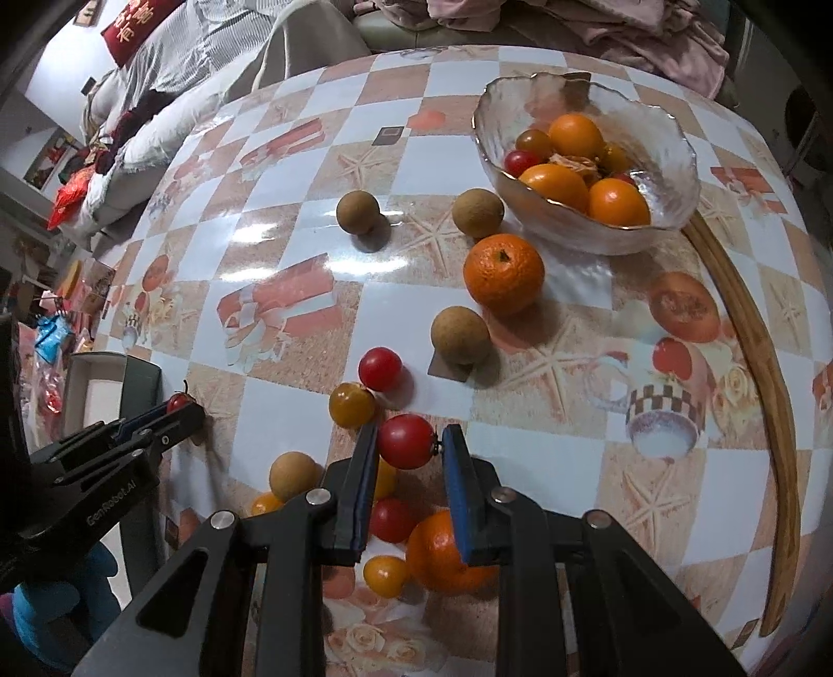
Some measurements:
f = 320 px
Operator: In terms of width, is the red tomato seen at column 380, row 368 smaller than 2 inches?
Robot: yes
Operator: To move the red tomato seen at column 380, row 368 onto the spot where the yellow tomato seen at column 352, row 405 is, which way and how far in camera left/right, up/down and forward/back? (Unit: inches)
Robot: left: 0.5 inches, down: 0.6 inches and back: 0.1 inches
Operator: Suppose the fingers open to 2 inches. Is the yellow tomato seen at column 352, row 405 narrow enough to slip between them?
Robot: yes
